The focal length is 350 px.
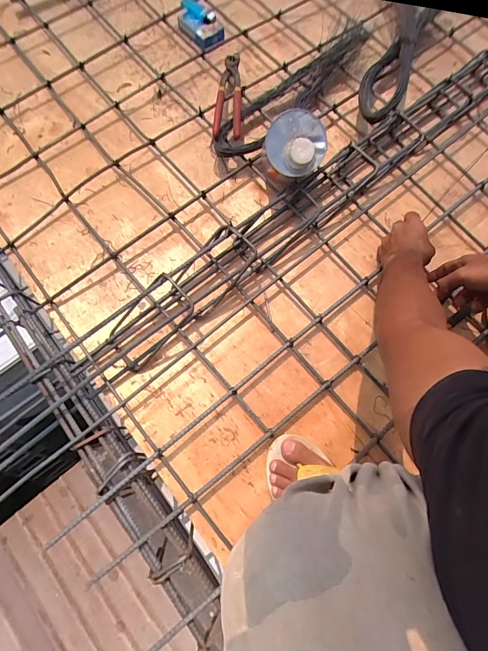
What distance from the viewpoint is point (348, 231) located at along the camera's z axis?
65.3cm

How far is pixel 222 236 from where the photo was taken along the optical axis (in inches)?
23.33

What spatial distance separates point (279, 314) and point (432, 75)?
0.62 metres

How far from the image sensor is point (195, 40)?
784 mm

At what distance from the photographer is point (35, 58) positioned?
795mm

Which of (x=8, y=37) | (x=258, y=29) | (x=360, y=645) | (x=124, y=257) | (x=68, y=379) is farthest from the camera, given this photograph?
(x=8, y=37)

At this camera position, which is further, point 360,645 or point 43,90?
point 43,90

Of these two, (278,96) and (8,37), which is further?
(8,37)

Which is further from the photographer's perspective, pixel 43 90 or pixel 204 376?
pixel 43 90

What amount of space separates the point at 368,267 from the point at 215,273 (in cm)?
27.6

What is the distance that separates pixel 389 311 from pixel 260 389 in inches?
10.74

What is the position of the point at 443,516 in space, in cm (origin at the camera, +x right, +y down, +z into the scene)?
(6.7, 6.5, 11.9)

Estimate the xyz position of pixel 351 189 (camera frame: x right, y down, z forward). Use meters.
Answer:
(0.188, -0.239, 0.621)

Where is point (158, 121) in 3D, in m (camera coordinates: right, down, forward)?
(-0.183, -0.435, 0.755)

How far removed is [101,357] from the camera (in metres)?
0.59

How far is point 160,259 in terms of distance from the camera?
0.64 m

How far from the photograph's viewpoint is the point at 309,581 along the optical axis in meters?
0.13

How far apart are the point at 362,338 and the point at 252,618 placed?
1.704ft

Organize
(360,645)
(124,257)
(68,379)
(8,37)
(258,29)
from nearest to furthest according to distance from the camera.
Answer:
(360,645) → (68,379) → (124,257) → (258,29) → (8,37)

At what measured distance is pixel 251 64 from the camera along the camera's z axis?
729mm

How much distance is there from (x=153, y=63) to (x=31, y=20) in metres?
0.32

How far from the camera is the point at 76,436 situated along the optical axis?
544 millimetres

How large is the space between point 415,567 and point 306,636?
0.04 m
